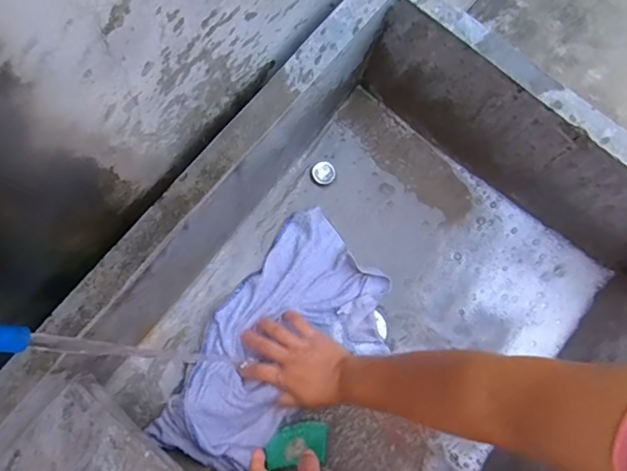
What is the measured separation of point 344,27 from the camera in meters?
0.53

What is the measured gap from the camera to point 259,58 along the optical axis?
0.50 meters

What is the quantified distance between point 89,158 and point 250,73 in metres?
0.21

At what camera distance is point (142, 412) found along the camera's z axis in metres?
0.60

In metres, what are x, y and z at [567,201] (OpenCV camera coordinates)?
(0.330, -0.044, 0.633)

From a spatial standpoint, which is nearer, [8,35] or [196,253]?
[8,35]

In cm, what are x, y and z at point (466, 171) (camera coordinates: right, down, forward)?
(22.7, -9.4, 71.6)

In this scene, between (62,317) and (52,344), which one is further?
(62,317)

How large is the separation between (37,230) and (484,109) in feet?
1.69

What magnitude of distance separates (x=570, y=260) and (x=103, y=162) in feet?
2.08

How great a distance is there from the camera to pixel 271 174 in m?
0.66

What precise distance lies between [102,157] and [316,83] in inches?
10.55

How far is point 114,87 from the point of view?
0.32 meters

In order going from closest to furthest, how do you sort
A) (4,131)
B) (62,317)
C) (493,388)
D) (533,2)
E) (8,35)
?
1. (8,35)
2. (4,131)
3. (493,388)
4. (62,317)
5. (533,2)

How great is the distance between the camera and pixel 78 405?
18.56 inches

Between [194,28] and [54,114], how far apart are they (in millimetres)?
130

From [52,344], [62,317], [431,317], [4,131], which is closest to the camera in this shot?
[4,131]

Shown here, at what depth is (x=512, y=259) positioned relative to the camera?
27.43 inches

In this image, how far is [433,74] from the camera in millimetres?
612

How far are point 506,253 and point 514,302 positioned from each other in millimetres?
72

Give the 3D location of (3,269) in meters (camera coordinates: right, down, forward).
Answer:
(-0.242, 0.027, 0.357)

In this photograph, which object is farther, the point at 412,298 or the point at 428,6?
the point at 412,298

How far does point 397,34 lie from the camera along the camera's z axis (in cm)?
59.9
